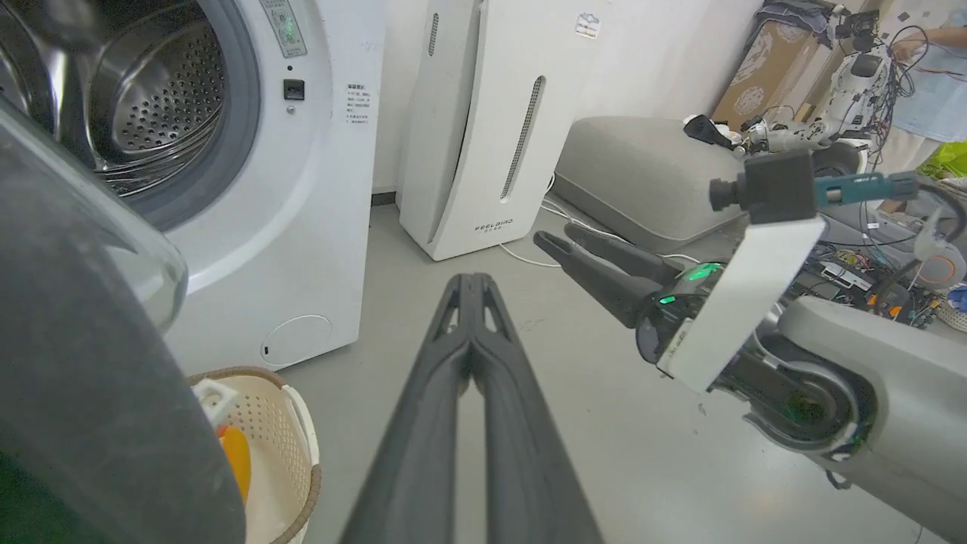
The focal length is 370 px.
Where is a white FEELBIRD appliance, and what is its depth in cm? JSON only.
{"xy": [508, 47], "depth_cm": 71.1}
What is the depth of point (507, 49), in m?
0.713
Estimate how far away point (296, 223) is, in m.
0.485
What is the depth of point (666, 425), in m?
0.754
